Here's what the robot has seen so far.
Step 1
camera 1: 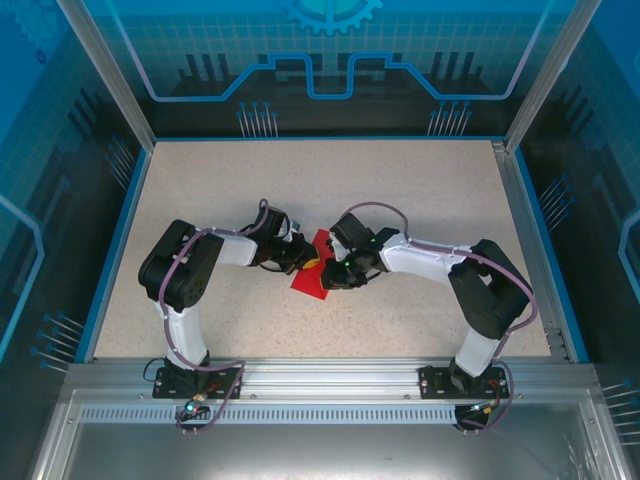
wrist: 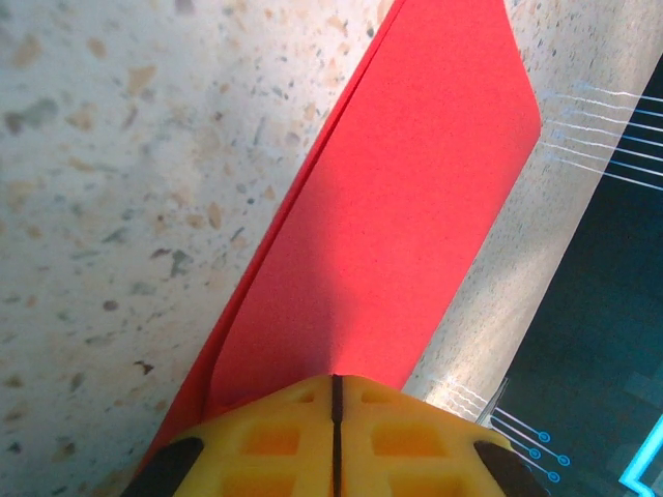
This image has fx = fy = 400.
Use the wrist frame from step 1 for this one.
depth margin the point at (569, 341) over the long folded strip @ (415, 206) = 53.2 cm
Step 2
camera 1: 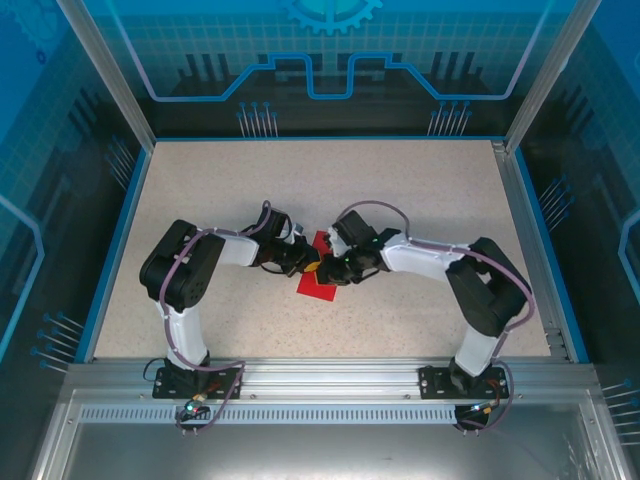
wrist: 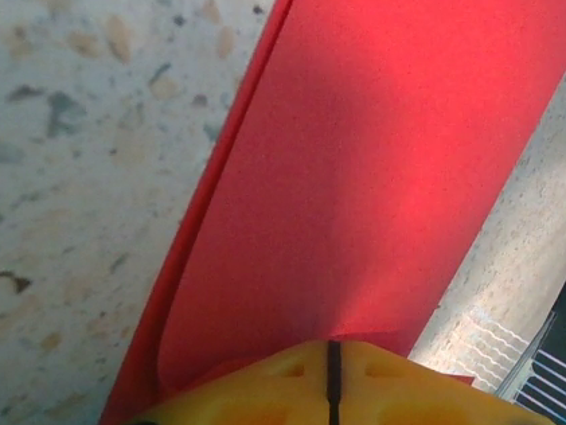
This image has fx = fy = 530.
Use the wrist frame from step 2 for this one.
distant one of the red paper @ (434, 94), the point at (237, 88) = the red paper @ (434, 94)
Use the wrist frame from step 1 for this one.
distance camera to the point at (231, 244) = 5.7 cm
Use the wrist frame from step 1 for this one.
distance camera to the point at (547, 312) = 64.6 cm
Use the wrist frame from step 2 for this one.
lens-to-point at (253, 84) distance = 5.6 cm
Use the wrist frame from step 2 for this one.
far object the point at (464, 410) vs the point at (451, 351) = the point at (451, 351)
